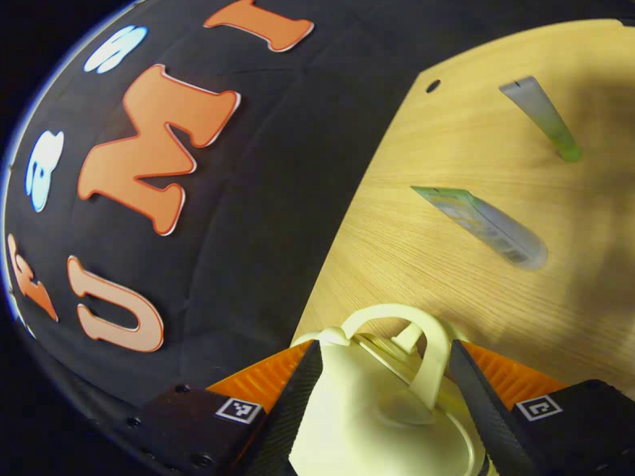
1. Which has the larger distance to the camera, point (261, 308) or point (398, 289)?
point (261, 308)
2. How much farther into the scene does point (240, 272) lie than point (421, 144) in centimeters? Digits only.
20
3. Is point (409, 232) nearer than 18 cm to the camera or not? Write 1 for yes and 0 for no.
0
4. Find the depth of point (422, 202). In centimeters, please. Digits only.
40
